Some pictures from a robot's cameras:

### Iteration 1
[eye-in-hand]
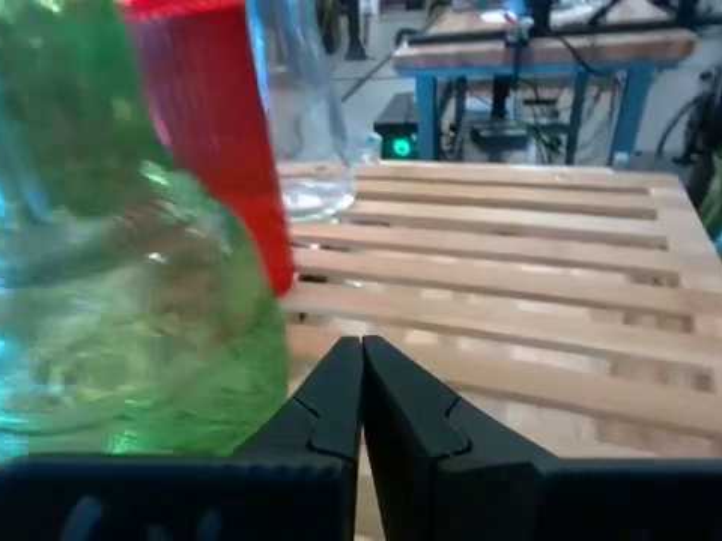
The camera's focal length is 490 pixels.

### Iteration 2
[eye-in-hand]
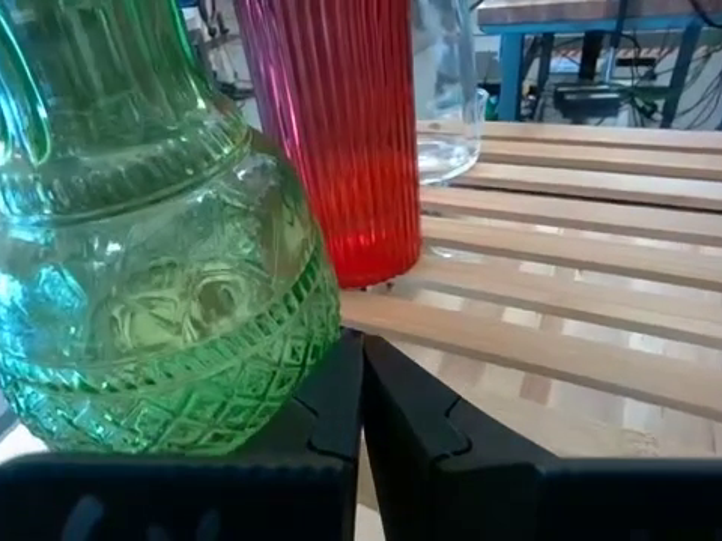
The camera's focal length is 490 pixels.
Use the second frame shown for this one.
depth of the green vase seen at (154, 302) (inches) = 3.1

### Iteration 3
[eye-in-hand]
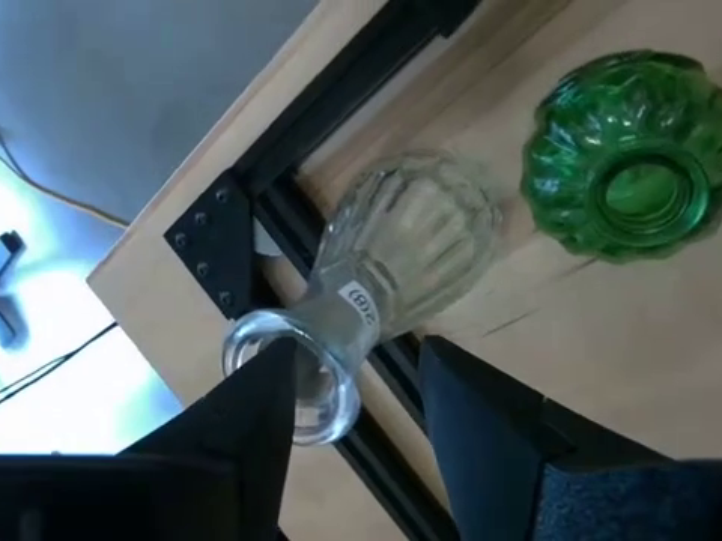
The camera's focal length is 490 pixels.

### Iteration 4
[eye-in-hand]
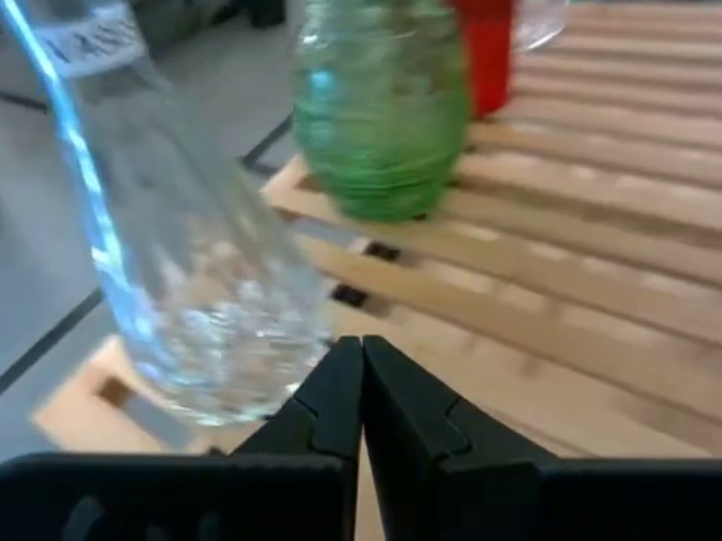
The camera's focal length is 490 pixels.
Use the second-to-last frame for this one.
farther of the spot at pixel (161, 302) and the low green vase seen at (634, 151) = spot at pixel (161, 302)
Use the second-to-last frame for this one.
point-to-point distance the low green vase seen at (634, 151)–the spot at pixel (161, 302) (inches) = 10.4
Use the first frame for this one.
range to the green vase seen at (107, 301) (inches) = 4.3
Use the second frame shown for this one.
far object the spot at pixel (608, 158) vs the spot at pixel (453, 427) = spot at pixel (608, 158)
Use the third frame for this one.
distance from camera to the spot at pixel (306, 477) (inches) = 12.2
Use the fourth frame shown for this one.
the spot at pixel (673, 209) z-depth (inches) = 7.8
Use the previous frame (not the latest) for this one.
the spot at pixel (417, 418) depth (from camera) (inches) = 10.0
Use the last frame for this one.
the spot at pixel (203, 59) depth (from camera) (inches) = 116.5
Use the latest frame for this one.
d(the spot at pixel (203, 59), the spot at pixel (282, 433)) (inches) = 131.3
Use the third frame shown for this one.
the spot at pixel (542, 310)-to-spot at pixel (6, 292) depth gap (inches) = 62.4
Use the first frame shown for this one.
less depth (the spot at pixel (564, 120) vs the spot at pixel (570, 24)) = spot at pixel (570, 24)
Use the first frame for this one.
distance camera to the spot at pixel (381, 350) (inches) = 3.8
